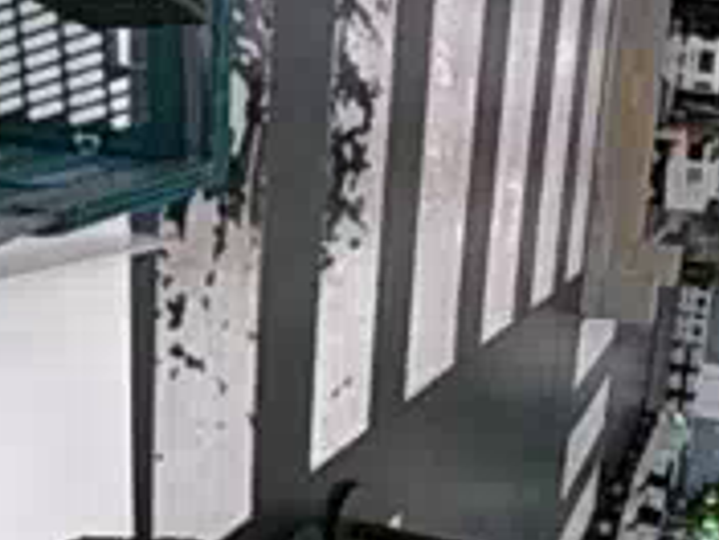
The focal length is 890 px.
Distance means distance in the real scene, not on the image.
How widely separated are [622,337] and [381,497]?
639.9cm

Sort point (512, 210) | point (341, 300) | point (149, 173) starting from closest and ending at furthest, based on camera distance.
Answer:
point (149, 173), point (341, 300), point (512, 210)

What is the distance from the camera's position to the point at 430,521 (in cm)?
392.6

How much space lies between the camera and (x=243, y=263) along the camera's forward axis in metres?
2.257

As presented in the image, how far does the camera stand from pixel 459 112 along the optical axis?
3516mm

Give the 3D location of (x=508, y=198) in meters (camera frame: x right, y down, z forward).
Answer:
(0.737, -0.350, 4.296)

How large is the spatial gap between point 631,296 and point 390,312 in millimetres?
3872

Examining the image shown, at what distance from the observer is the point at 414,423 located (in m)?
3.531

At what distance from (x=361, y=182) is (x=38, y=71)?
7.463 feet

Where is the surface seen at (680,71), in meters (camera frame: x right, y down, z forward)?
(3.210, -2.005, 8.497)

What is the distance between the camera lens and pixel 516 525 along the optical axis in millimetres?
5551

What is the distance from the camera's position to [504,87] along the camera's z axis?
3.991 meters

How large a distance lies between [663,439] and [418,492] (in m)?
8.847

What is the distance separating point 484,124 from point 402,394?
49.21 inches

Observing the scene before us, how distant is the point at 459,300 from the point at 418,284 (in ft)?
1.721

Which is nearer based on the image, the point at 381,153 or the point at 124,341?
the point at 124,341

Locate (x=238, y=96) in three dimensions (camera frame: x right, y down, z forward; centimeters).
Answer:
(-26.3, -40.1, 214.6)

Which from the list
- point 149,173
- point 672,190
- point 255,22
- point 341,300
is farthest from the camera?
point 672,190

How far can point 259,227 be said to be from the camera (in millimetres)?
2297

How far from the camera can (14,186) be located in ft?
1.433

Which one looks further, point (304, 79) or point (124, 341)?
point (304, 79)

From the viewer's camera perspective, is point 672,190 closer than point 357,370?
No

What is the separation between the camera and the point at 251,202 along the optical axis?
2257 mm
